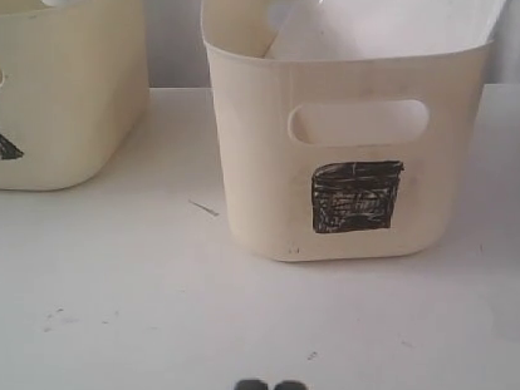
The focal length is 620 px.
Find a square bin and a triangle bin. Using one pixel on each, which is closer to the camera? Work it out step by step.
Square bin: pixel (352, 196), depth ~ 40.6 cm
Triangle bin: pixel (13, 95), depth ~ 47.9 cm
Depths: 40.6 < 47.9
Closer: square bin
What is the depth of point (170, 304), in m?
0.417
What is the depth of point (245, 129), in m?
0.382
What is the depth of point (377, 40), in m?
0.495
